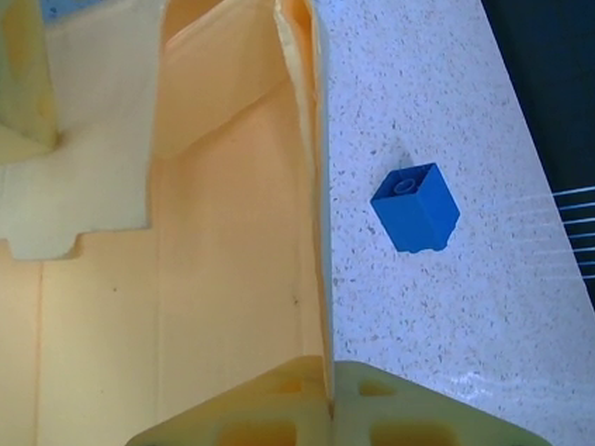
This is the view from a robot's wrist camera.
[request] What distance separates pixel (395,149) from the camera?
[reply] 34.2 centimeters.
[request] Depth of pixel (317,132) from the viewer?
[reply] Looks like 8.9 centimeters.
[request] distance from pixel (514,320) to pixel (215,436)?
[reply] I'd say 41.5 centimeters.
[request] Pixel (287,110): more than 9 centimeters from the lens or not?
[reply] Yes
